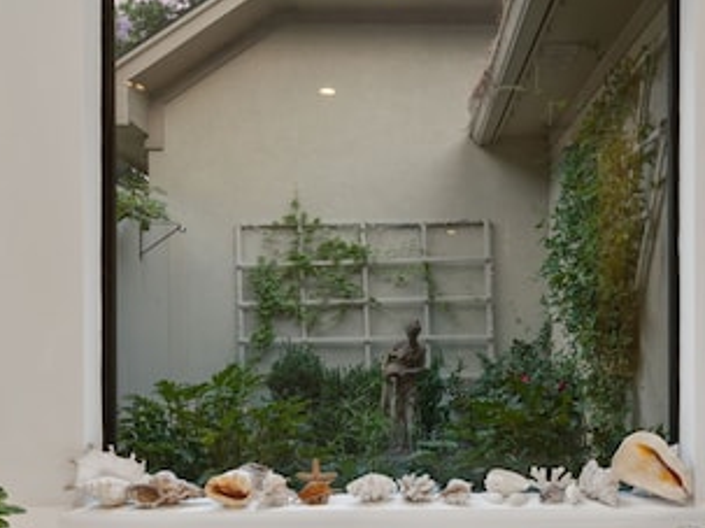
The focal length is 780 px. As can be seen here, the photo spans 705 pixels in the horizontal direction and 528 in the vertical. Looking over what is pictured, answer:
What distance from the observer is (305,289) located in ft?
7.11

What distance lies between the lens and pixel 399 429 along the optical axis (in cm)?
216

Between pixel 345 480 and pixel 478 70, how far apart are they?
1203mm

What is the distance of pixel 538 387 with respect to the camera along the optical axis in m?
2.14

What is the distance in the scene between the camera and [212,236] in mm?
2190

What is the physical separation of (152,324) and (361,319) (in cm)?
58

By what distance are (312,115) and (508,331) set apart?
0.81 metres

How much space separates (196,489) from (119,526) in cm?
20

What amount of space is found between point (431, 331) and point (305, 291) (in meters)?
0.37

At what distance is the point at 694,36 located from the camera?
196 cm

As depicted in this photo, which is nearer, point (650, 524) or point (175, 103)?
point (650, 524)

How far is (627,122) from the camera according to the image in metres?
2.17

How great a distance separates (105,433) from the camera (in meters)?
2.11

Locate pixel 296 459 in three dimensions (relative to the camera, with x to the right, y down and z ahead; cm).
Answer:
(-15, 54, 216)

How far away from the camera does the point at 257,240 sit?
218 cm

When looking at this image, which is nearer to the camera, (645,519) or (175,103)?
(645,519)

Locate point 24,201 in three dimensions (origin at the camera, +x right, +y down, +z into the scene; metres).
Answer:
(-0.81, -0.15, 2.01)

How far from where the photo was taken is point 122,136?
7.16 ft

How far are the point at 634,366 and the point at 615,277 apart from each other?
0.83 ft

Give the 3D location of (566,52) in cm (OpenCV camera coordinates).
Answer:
(61, -60, 218)
